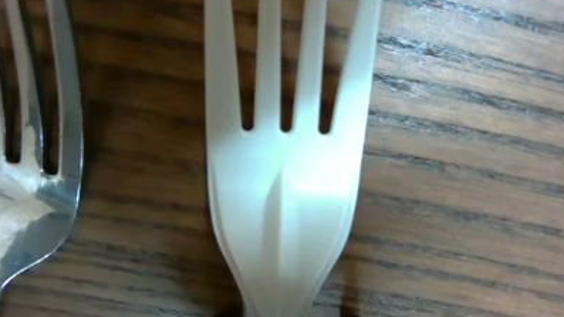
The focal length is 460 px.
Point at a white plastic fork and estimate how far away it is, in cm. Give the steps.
Position in the image: (282, 174)
Edges: (208, 171), (359, 177)
Apparent size = √((359 − 208)² + (177 − 171)²) = 151 px
Actual size ≈ 2.6 cm
Depth = focal length × actual size / apparent size = 460 × 2.6 / 151 = 7.9 cm
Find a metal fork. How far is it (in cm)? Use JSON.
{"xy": [7, 201], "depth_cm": 8.3}
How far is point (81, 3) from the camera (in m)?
0.073
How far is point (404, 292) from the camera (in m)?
0.093
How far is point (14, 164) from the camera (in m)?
0.082
